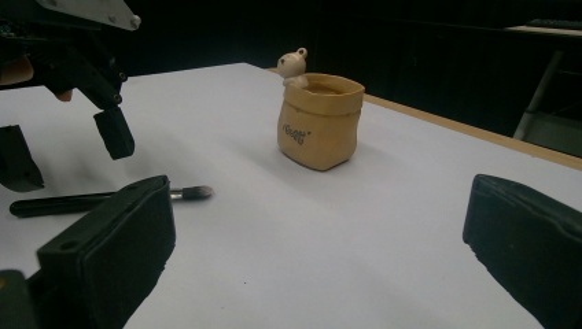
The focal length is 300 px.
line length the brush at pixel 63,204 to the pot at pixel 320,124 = 21.5cm.
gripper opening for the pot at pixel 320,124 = 7.6cm.
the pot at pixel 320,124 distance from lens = 27.3cm.
